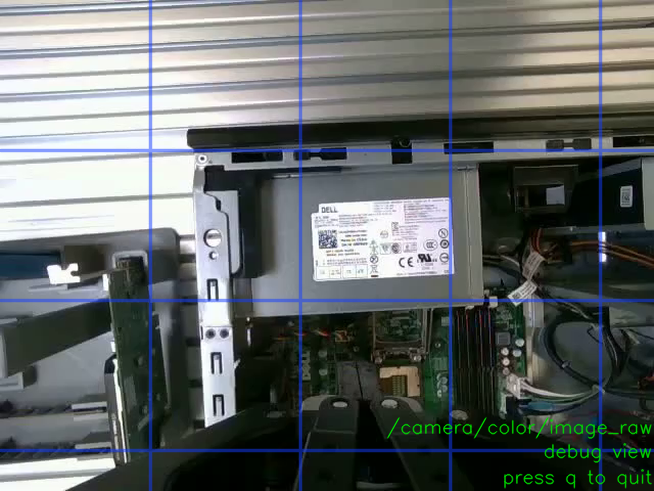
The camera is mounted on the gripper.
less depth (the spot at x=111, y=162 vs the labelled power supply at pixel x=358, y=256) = labelled power supply at pixel x=358, y=256
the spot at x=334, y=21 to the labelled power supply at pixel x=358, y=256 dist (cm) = 25.9
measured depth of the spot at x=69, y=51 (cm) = 37.1
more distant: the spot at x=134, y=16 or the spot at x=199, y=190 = spot at x=134, y=16
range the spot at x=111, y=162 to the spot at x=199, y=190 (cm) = 22.1
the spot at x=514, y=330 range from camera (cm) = 36.9
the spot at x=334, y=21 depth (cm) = 36.9
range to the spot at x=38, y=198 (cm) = 37.4
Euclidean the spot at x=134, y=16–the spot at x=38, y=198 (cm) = 19.2
